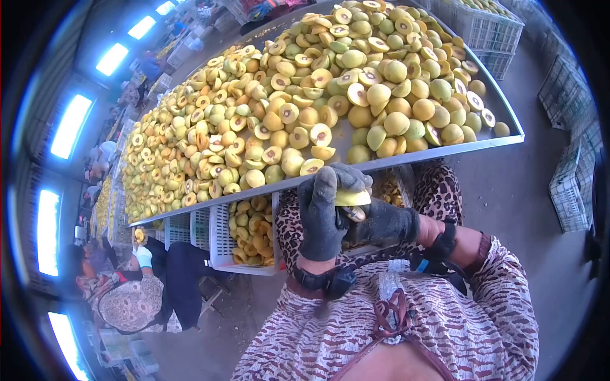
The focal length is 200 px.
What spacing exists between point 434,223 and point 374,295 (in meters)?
0.154

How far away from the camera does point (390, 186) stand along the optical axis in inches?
31.17

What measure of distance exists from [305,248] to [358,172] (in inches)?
5.21

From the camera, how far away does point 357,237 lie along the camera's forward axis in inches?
11.45

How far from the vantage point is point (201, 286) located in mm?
1134

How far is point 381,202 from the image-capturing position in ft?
0.961

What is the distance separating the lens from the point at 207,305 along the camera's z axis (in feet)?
2.862

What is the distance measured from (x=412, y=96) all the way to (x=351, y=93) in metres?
0.160

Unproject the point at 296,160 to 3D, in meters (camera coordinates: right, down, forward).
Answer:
(-0.039, -0.096, 0.506)

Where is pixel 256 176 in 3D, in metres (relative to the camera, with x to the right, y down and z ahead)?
(-0.156, -0.056, 0.536)

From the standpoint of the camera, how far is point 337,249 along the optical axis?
11.59 inches

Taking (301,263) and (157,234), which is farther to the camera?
(157,234)

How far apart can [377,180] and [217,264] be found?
2.636 feet

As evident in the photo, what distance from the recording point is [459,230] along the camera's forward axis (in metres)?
0.245

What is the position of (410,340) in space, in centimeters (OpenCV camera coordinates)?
(9.6, 14.0, 13.2)

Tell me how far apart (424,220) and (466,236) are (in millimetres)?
82

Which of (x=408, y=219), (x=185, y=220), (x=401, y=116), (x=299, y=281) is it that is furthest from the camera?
(x=185, y=220)

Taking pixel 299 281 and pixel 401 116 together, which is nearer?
pixel 299 281

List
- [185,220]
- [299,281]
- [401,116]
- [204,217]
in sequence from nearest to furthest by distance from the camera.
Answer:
[299,281], [401,116], [204,217], [185,220]

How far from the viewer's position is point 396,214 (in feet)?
0.909

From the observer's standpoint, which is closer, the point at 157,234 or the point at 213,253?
the point at 213,253

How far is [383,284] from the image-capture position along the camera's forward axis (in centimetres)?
28.2

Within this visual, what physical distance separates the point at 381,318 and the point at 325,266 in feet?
0.437
